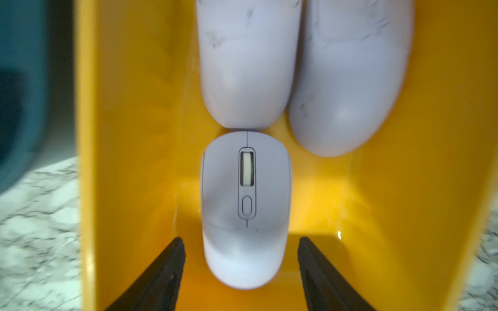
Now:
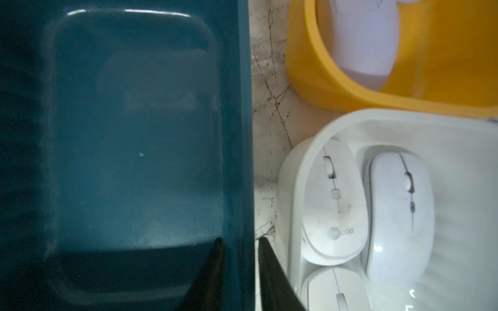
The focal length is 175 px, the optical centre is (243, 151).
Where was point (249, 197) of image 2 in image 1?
moved
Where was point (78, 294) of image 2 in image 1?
out of view
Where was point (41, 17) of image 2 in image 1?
out of view
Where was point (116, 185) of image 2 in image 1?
out of view
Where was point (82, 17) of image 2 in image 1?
out of view
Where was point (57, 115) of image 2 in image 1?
out of view
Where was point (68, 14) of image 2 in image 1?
out of view
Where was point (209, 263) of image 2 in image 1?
on the gripper
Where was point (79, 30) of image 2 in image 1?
out of view
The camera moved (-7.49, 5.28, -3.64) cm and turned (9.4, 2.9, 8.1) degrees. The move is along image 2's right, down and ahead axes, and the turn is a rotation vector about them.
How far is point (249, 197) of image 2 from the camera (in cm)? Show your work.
Match in image 1: it moved, so can't triangulate
Estimated depth ≈ 7.8 cm
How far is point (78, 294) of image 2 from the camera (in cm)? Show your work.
Match in image 1: out of view, so can't triangulate
Estimated depth ≈ 13.5 cm
